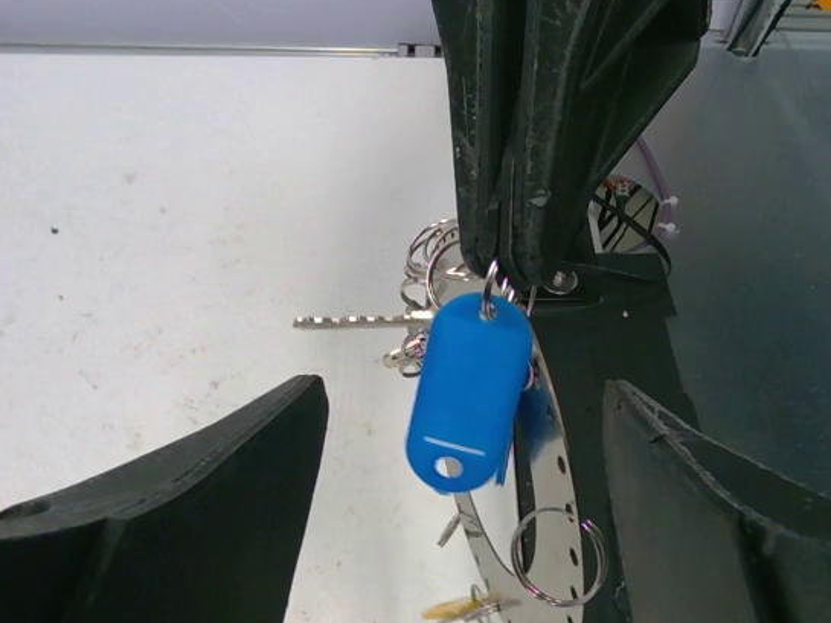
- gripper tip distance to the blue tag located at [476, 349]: 0.7 inches
